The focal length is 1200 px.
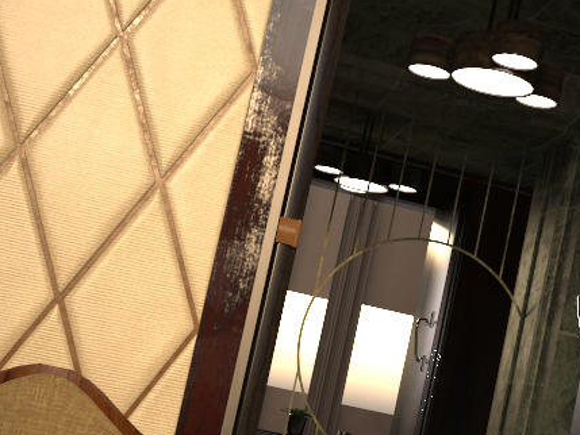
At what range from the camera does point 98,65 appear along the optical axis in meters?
2.67

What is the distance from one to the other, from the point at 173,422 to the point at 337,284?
2.09m

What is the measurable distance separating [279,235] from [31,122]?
2.00 feet

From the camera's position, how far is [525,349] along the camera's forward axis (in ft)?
15.1

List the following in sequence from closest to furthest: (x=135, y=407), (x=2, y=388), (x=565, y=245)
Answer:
(x=2, y=388), (x=135, y=407), (x=565, y=245)

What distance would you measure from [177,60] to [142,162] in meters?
0.24

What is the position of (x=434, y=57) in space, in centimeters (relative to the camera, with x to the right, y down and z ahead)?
(45, -50, 374)

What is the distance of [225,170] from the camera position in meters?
2.68

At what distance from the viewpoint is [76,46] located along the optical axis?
2666 mm

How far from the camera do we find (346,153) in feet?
15.4

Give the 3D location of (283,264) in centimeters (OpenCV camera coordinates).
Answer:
(-1, 11, 285)

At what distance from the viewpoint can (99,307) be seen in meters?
2.60

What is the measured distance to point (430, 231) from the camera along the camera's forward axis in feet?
15.4

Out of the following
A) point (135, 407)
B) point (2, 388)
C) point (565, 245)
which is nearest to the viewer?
point (2, 388)

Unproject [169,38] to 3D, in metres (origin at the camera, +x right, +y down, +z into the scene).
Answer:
(-0.26, -0.39, 2.70)

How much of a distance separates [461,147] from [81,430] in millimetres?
2693

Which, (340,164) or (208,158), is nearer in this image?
(208,158)

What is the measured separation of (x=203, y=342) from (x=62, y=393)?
1.33ft

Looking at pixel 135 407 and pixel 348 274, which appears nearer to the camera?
pixel 135 407

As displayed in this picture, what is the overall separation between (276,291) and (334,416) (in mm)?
1837

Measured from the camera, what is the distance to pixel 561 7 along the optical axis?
3.92 metres

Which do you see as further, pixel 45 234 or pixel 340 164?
pixel 340 164

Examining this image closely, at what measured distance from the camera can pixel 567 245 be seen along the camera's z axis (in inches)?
178
